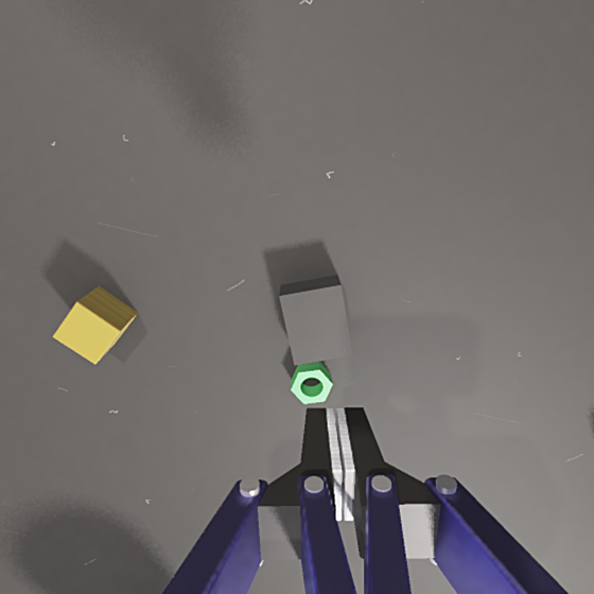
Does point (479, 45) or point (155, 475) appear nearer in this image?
point (479, 45)

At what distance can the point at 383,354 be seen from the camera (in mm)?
220

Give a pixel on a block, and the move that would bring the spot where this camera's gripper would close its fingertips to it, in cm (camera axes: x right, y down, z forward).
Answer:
(315, 319), offset (-0.3, -3.2, 6.4)

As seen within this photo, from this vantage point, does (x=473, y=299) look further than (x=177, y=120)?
Yes

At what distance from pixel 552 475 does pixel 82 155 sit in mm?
315

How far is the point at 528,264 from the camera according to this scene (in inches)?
7.97

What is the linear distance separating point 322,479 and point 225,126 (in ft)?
0.495

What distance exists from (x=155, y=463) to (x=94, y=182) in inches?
6.46

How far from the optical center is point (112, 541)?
0.269 meters

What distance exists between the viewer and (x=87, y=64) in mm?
172

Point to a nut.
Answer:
[311, 390]

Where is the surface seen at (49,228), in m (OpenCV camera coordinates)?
(-0.120, -0.033, 0.197)

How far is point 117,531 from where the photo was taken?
0.266m

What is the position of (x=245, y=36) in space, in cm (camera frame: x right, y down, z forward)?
(-2.1, -10.8, 16.9)

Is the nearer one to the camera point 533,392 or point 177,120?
point 177,120

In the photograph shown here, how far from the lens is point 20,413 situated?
0.234 meters

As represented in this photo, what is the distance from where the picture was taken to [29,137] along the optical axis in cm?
18.2

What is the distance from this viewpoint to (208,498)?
0.838ft

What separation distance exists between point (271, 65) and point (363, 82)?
4.0 cm
